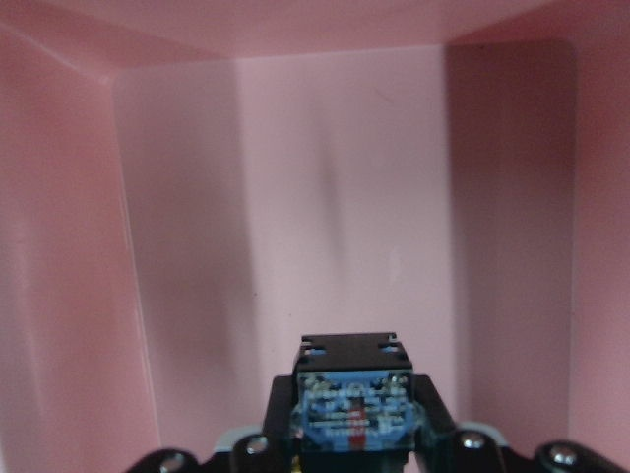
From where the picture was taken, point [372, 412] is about 5in away.
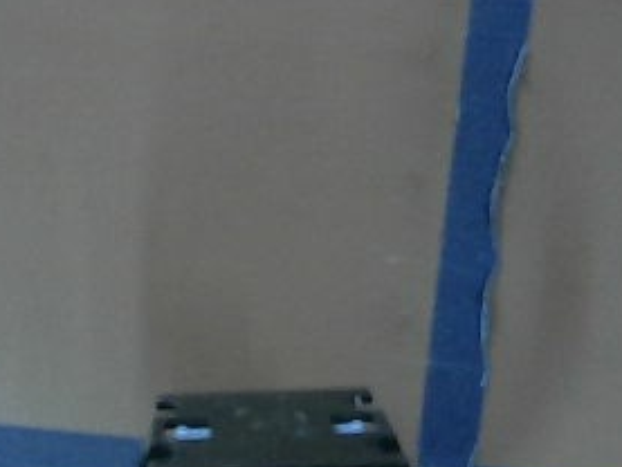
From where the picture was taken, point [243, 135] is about 7in away.
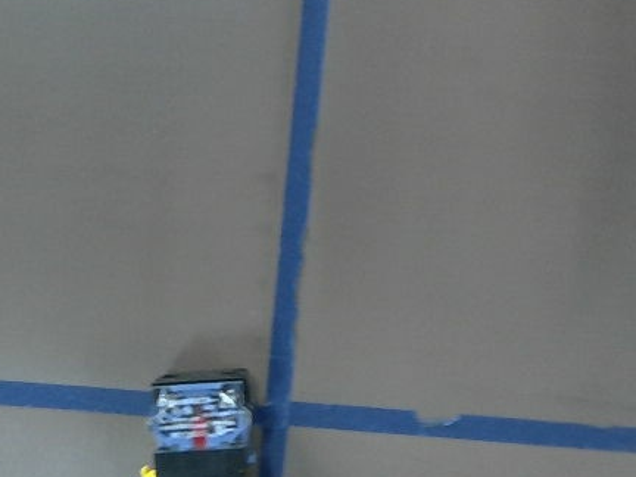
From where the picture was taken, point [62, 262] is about 10in away.
